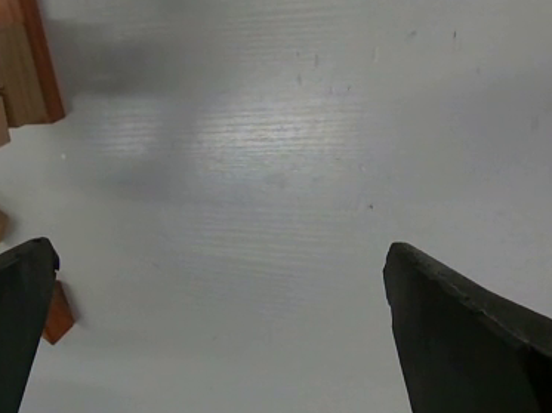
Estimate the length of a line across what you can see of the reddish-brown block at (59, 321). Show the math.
True span: about 4.1 cm
Edges: (54, 343), (67, 291)
Span in pixels = sqrt((67 - 54)^2 + (343 - 291)^2) = 54 px
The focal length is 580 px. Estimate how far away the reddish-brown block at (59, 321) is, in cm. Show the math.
Depth = focal length * true span / span in pixels = 580 * 4.1 / 54 = 44.0 cm
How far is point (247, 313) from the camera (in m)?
0.403
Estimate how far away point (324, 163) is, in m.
0.337
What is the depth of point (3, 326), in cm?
12.0
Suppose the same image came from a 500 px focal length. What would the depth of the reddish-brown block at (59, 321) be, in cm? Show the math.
Depth = focal length * true span / span in pixels = 500 * 4.1 / 54 = 38.0 cm
